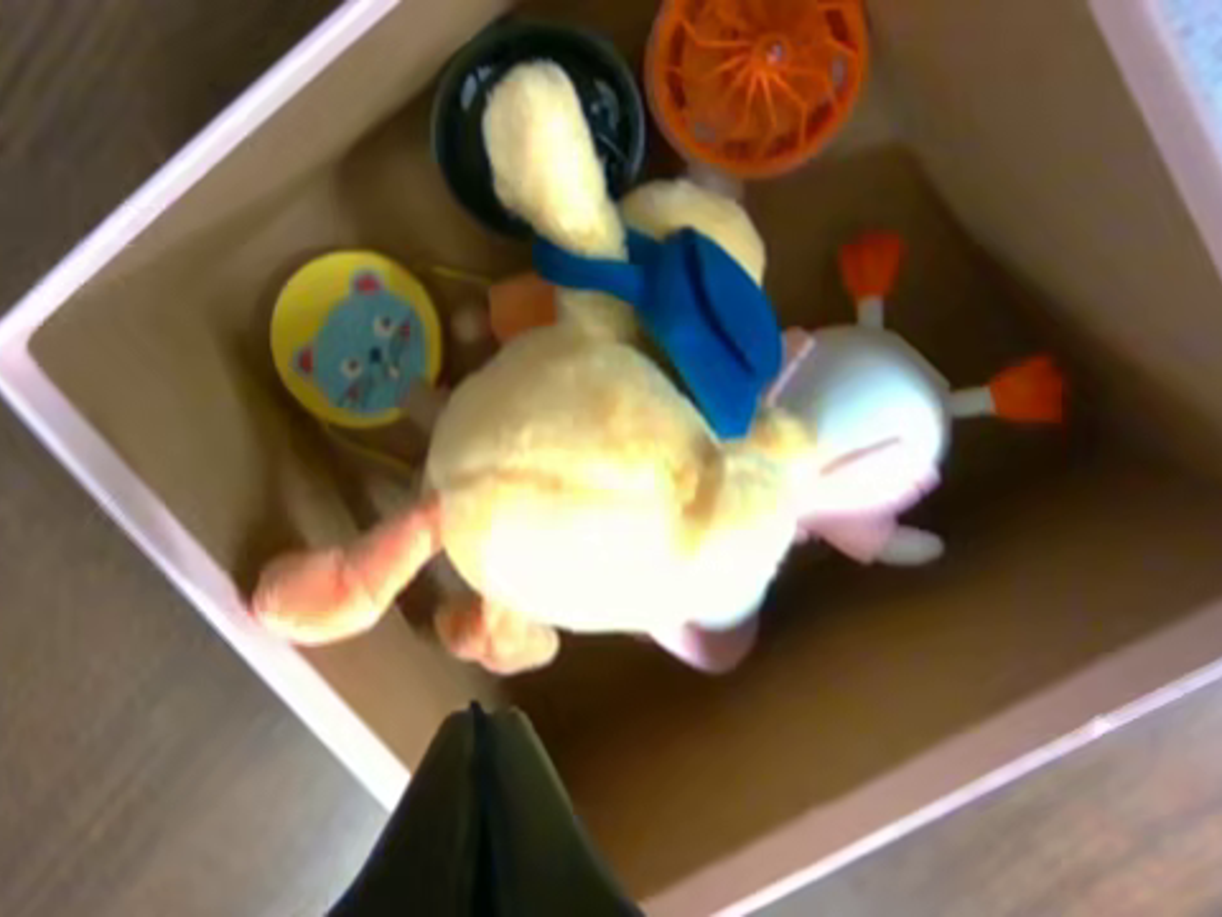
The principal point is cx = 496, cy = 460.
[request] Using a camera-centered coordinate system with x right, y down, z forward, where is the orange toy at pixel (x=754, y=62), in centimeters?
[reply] 6.1, -9.3, 19.2
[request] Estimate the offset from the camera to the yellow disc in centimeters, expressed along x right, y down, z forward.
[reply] -4.0, -4.0, 23.2
